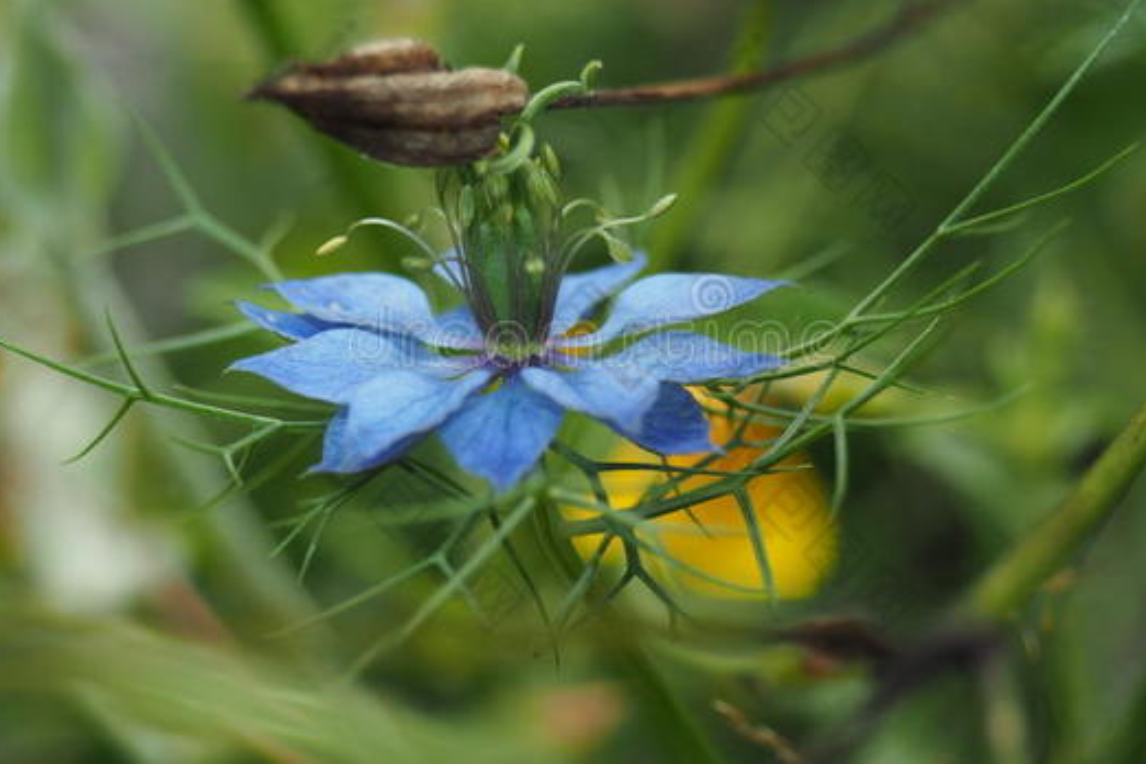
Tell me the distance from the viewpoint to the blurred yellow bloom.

approx. 21.5 cm

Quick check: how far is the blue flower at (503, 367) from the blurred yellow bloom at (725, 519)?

approx. 7.0 cm

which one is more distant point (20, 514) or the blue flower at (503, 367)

point (20, 514)

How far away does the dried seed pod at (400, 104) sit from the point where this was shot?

approx. 13.8 cm

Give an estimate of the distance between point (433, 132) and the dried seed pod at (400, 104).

approx. 0.3 cm

